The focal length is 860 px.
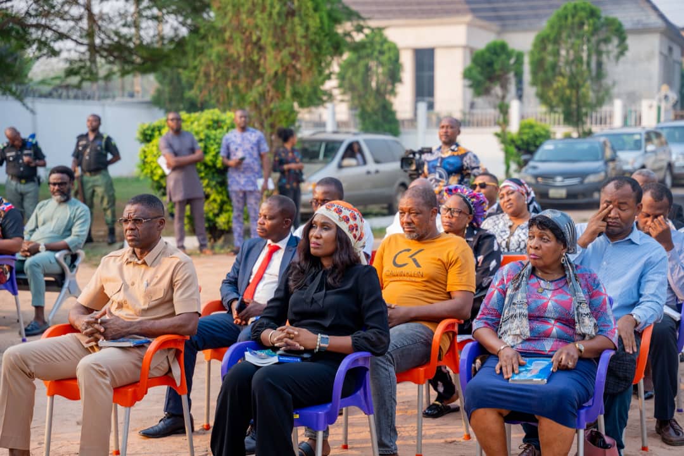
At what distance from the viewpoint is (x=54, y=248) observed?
7938 mm

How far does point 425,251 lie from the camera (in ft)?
17.3

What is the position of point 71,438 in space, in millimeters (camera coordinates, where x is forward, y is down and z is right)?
(5387, 1314, -1689)

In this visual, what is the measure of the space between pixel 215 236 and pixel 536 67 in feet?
62.1

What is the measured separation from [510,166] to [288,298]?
2337 cm

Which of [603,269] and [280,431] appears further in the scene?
[603,269]

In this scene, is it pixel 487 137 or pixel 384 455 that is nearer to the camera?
pixel 384 455

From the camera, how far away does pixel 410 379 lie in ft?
16.3

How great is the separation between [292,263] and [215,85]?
11273 millimetres

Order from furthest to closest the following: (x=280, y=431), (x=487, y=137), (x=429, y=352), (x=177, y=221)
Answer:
1. (x=487, y=137)
2. (x=177, y=221)
3. (x=429, y=352)
4. (x=280, y=431)

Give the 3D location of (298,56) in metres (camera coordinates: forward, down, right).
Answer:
(14.95, -2.96, -0.75)

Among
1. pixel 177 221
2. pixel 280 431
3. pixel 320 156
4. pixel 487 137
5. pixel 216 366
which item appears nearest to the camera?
pixel 280 431

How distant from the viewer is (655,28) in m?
38.4

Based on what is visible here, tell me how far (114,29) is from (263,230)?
9.38 meters

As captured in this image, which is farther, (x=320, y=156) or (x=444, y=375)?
(x=320, y=156)

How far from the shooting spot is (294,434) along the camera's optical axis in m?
4.54

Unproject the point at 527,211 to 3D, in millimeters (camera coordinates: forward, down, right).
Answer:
(6844, -128, 1468)

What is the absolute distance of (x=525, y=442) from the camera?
4.76m

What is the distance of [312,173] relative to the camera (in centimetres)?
1566

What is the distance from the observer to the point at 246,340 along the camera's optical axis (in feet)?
16.9

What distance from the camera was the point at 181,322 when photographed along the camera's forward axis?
15.7 ft

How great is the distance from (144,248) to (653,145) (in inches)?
741

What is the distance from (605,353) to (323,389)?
55.9 inches
